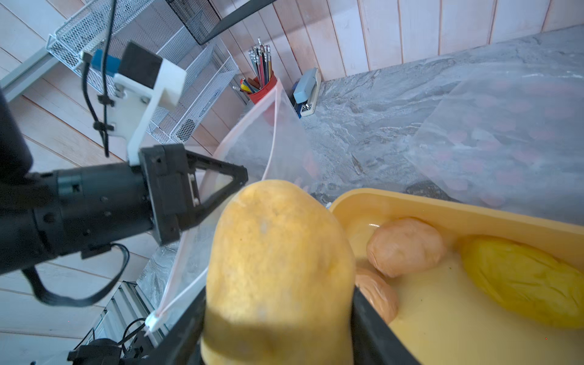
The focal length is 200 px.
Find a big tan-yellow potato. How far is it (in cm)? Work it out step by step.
Pixel: (278, 252)
Opposite edges: (208, 271), (355, 274)
Apparent span = √((355 - 208)² + (274 - 271)²) = 147 px
True span ≈ 5.7 cm
Depth = focal length · true span / apparent span = 200 · 5.7 / 147 = 7.8 cm
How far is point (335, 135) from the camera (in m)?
0.482
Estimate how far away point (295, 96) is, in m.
0.552
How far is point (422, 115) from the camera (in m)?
0.389
